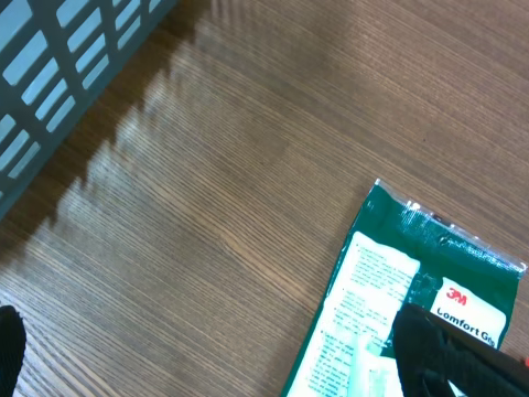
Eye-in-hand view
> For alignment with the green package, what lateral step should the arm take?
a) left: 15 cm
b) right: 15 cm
b) right: 15 cm
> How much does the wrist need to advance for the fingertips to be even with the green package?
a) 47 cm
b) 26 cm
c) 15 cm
c) 15 cm
